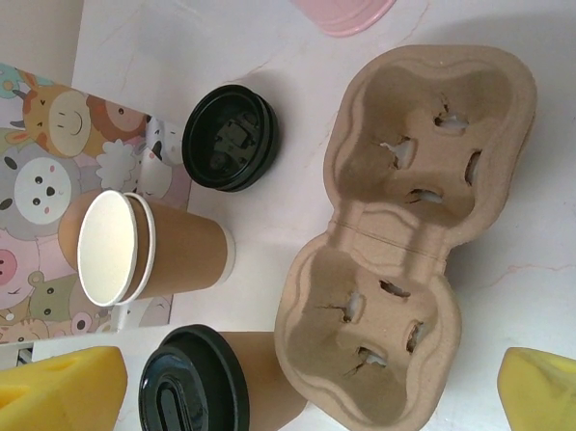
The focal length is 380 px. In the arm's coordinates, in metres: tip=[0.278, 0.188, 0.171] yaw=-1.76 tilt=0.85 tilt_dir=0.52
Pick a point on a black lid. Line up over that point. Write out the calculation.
Black lid: at (194, 394)
Spot straight below the gripper: (447, 328)
Gap right in the image ≈ -0.122 m
Gap up in the image ≈ -0.041 m
Image right, in the arm's axes = (cos(yaw), sin(yaw)) = (cos(-1.76), sin(-1.76)) = (-0.188, -0.982)
Image up, in the arm's axes = (-sin(yaw), cos(yaw)) = (0.982, -0.188)
Move = gap right × image right + gap up × image up = -0.122 × (-0.188, -0.982) + (-0.041) × (0.982, -0.188) = (-0.017, 0.128) m
Goal = tip + move = (0.278, 0.188) + (-0.017, 0.128) = (0.261, 0.316) m
Distance to move = √((-0.017)² + 0.128²) = 0.129 m
Lined up already (within 0.02 m)? 0.129 ≥ 0.02, so no
